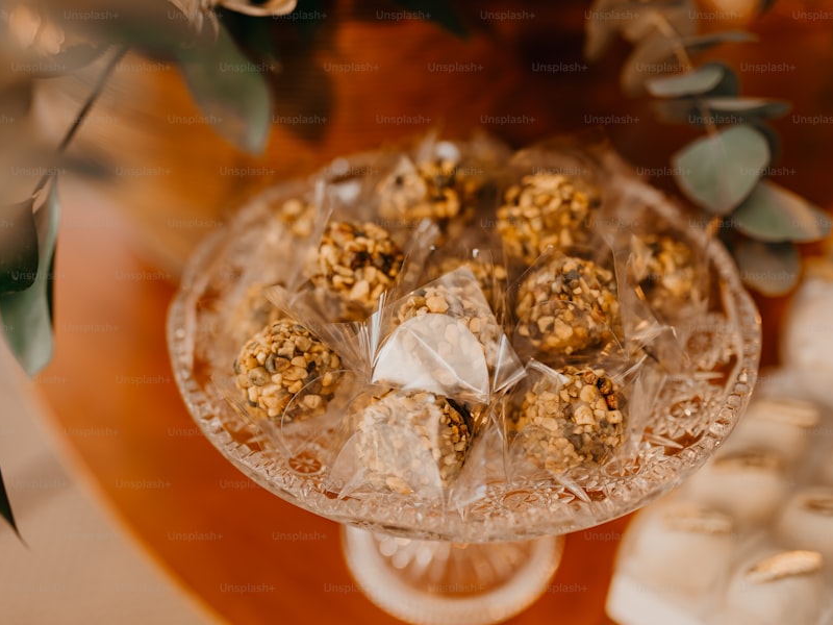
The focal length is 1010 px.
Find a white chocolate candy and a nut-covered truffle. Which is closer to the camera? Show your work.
White chocolate candy: at (682, 547), depth ≈ 37.8 cm
Nut-covered truffle: at (573, 420), depth ≈ 31.3 cm
Compare the depths: 31.3 < 37.8
Closer: nut-covered truffle
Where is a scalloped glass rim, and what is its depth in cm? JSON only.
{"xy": [497, 499], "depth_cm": 31.8}
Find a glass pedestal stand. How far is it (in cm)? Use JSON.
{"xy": [450, 577], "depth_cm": 43.0}
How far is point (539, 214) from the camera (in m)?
0.357
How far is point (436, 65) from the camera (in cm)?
42.3
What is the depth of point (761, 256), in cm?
41.4
